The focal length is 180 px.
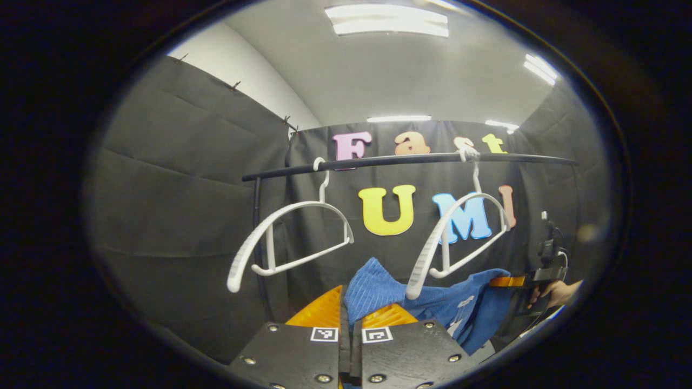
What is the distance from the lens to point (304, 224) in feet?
3.355

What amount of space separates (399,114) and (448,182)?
2050mm

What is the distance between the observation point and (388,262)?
84.6 cm

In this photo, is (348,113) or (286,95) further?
(348,113)

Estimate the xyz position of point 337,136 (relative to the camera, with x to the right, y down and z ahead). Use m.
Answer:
(-0.065, -0.505, 1.256)

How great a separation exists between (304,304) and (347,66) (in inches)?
102.25

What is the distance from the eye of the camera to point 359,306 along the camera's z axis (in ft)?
0.275

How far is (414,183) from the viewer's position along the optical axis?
3.289 ft

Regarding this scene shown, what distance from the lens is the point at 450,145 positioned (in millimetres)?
1052

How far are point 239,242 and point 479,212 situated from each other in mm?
1407

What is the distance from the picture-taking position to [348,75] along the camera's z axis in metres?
1.684

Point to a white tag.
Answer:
[466, 302]

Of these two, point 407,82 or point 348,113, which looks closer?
point 407,82

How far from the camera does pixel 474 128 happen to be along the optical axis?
1054 millimetres

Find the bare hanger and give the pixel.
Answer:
[459, 237]

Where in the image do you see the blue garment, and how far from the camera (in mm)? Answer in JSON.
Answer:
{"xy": [378, 289], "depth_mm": 103}

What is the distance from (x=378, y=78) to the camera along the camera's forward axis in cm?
171.5

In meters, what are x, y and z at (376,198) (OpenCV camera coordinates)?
(0.174, 0.027, 0.999)

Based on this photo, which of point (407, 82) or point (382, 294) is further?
point (407, 82)

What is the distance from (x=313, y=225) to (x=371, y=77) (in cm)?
208.3
